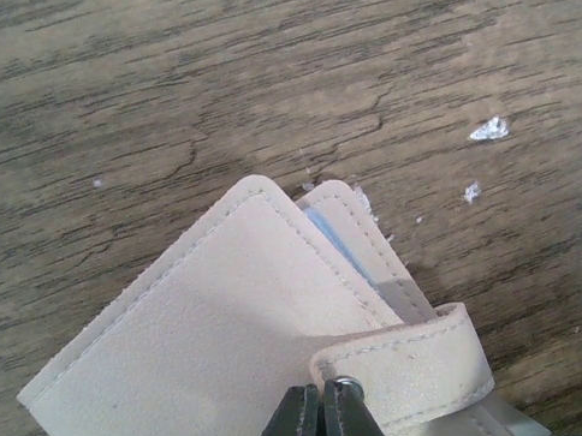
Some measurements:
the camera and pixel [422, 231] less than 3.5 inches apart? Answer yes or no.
no
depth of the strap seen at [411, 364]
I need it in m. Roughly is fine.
Approximately 0.10 metres.
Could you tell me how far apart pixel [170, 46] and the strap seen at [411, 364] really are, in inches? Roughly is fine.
About 3 inches apart.
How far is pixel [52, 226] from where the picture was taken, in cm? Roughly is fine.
Its depth is about 11 centimetres.
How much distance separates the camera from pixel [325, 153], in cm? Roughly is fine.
Approximately 11 centimetres.
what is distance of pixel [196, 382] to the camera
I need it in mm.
It's 96 millimetres away.
